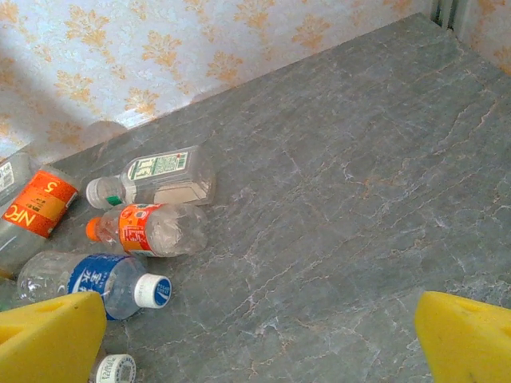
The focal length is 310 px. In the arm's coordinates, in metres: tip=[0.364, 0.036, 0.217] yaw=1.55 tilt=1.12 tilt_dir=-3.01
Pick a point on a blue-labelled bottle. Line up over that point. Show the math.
Blue-labelled bottle: pixel (96, 279)
Where the gripper would land: (337, 376)
Gap right in the picture ~ -0.202 m
Gap up in the picture ~ 0.077 m
Picture right, in the arm's axes = (cos(yaw), sin(yaw)) = (cos(1.55), sin(1.55)) = (0.021, 1.000)
Picture up, in the arm's axes = (-sin(yaw), cos(yaw)) = (-1.000, 0.021)
Move = gap right * picture right + gap up * picture up = -0.202 * (0.021, 1.000) + 0.077 * (-1.000, 0.021) = (-0.081, -0.200) m
New position = tip + move = (0.364, 0.036) + (-0.081, -0.200) = (0.283, -0.164) m
Distance to move = sqrt((-0.081)**2 + (-0.200)**2) = 0.216 m
Lined up to begin with (within 0.02 m)? 0.216 >= 0.02, so no
